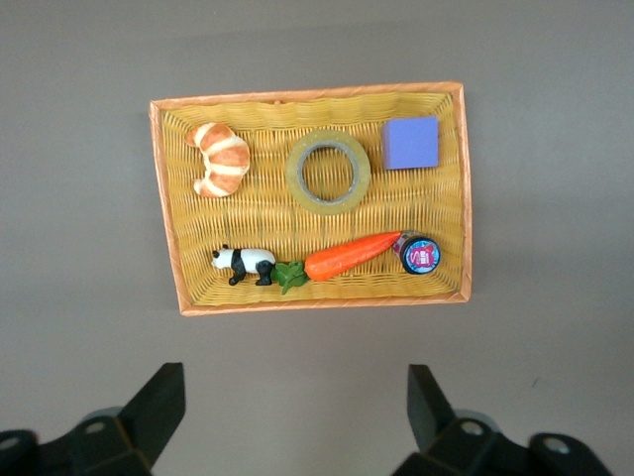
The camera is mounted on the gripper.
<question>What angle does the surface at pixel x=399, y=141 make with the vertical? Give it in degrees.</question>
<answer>88 degrees.</answer>
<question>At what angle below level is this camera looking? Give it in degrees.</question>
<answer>82 degrees.</answer>
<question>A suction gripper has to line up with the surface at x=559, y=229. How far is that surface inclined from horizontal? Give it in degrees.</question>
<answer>0 degrees.</answer>
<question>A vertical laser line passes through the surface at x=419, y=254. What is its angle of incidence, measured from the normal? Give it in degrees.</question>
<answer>5 degrees.</answer>
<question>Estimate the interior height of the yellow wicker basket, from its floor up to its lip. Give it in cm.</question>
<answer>6.4 cm.</answer>
